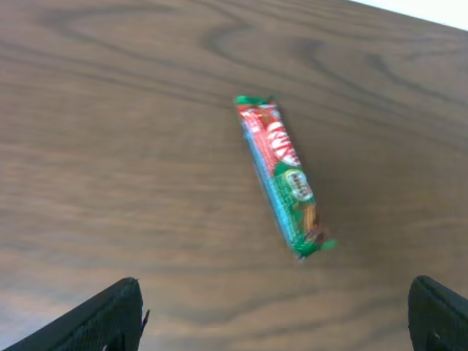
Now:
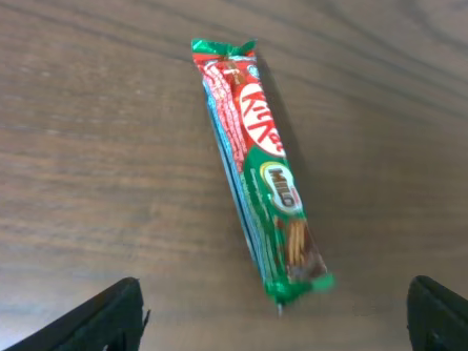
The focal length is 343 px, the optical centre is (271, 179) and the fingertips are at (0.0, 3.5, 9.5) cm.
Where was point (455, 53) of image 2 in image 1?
[410, 91]
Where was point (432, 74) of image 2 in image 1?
[394, 106]
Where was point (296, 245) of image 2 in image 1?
[309, 220]
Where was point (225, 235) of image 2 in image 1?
[263, 218]
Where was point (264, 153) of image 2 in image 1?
[286, 164]
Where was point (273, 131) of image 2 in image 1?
[292, 150]
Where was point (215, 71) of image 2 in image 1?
[252, 115]
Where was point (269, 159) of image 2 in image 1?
[290, 167]
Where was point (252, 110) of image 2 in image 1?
[277, 138]
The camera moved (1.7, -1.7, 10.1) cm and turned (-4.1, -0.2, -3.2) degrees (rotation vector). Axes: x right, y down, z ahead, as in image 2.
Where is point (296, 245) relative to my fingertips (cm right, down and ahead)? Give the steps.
Same point in image 1: (309, 220)
Lens distortion: small
Corrected for the turn = (309, 220) rotated by (4.1, 0.2, 3.2) degrees = (308, 197)
Disparity in y = 197 − 245 = -48 px
Pixels from centre = 197 − 179 = 18 px
Depth = (focal length × move down − pixels from centre × move ahead) ÷ disparity = (343 × (-1.7) − 18 × 10.1) ÷ (-48) = (-583.1 − 181.8) ÷ (-48) = -764.9 ÷ (-48) = 15.9 cm
Right of the camera = (x − centre x) × depth ÷ focal length = (296 − 271) × 15.9 ÷ 343 = 1.2 cm
Down from the camera = (y − centre y) × depth ÷ focal length = (245 − 179) × 15.9 ÷ 343 = 3.1 cm
Offset = (right, down, depth) − fingertips = (1.2, 3.1, 15.9) − (0.0, 3.5, 9.5) = (1.2, -0.4, 6.4) cm
If I closed now, would that point be between the fingertips? no
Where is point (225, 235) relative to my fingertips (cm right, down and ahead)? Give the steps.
Same point in image 1: (263, 218)
Lens distortion: small
Corrected for the turn = (263, 218) rotated by (4.1, 0.2, 3.2) degrees = (263, 193)
Disparity in y = 193 − 235 = -42 px
Pixels from centre = 193 − 179 = 14 px
Depth = (focal length × move down − pixels from centre × move ahead) ÷ disparity = (343 × (-1.7) − 14 × 10.1) ÷ (-42) = (-583.1 − 141.4) ÷ (-42) = -724.5 ÷ (-42) = 17.2 cm
Right of the camera = (x − centre x) × depth ÷ focal length = (225 − 271) × 17.2 ÷ 343 = -2.3 cm
Down from the camera = (y − centre y) × depth ÷ focal length = (235 − 179) × 17.2 ÷ 343 = 2.8 cm
Offset = (right, down, depth) − fingertips = (-2.3, 2.8, 17.2) − (0.0, 3.5, 9.5) = (-2.3, -0.7, 7.7) cm
If I closed now, would that point be between the fingertips? no
